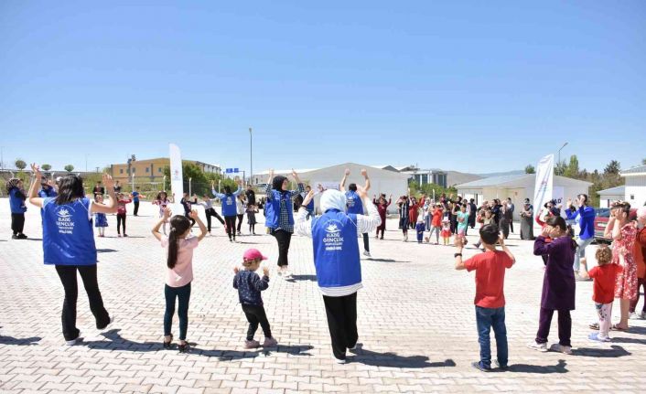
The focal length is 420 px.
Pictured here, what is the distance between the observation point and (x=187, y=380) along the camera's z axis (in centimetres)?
384

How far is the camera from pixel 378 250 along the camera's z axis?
44.2 ft

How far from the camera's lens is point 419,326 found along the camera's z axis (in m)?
5.74

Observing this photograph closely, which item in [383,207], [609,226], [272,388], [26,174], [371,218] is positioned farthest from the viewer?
[26,174]

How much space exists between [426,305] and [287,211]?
3032 mm

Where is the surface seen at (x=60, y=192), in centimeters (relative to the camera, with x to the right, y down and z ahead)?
(-288, -5, 464)

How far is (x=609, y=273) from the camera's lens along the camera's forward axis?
508 centimetres

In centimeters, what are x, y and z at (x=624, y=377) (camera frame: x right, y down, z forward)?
(297, 177, 416)

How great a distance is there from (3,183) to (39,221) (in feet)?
128

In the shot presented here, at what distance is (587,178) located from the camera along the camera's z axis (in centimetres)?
5309

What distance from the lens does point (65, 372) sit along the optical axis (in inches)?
157

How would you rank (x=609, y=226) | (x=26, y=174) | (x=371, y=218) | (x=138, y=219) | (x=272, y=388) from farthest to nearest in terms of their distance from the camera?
(x=26, y=174) → (x=138, y=219) → (x=609, y=226) → (x=371, y=218) → (x=272, y=388)

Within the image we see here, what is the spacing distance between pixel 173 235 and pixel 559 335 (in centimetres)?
447

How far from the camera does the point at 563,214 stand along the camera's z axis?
20.1 metres

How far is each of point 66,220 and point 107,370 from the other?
1.66 metres

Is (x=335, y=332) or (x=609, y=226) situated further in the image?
(x=609, y=226)

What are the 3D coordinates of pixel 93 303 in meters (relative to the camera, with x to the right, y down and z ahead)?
(-2.59, 1.20, 4.79)

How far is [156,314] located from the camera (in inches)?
232

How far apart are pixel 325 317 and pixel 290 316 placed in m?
0.49

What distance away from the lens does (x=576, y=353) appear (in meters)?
4.83

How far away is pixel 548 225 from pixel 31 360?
570 centimetres

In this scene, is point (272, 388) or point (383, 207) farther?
point (383, 207)
